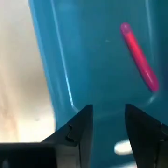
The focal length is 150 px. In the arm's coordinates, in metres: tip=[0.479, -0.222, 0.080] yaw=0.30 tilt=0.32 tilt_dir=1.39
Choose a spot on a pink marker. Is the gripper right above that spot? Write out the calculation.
Pink marker: pixel (140, 58)
Going straight down, the gripper lands at: (95, 94)
Gap right in the image ≈ 0.054 m
Gap up in the image ≈ 0.045 m
Image right, in the arm's axes = (cos(yaw), sin(yaw)) = (cos(0.30), sin(0.30)) = (0.955, 0.296)
Image up, in the arm's axes = (-sin(yaw), cos(yaw)) = (-0.296, 0.955)
Move = gap right × image right + gap up × image up = 0.054 × (0.955, 0.296) + 0.045 × (-0.296, 0.955) = (0.038, 0.059) m
Goal = tip + move = (0.479, -0.222) + (0.038, 0.059) = (0.517, -0.163) m
Length of the move = √(0.038² + 0.059²) = 0.070 m
Lined up (within 0.02 m)? 0.070 ≥ 0.02, so no
